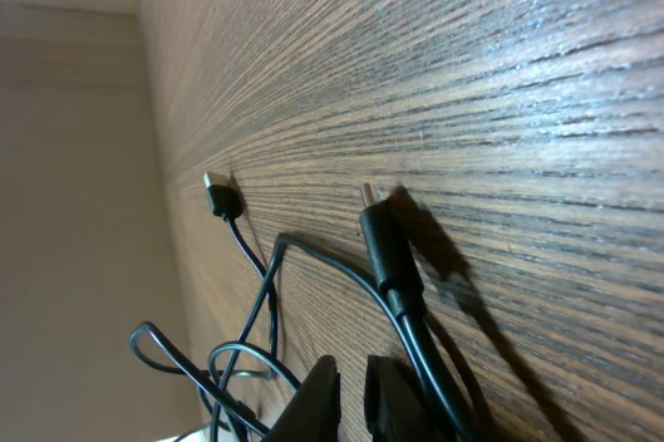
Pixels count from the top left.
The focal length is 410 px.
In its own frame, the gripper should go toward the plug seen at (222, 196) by 2.7 inches to the left and 0.0 inches up.
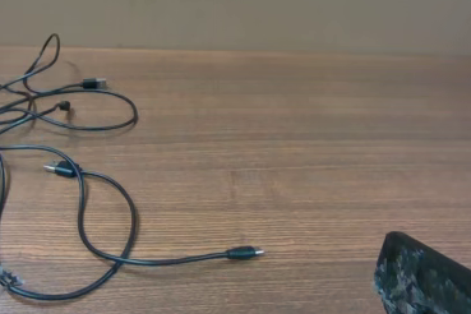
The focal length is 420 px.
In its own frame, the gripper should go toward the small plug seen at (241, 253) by 1.6 inches to the right and 6.1 inches down.
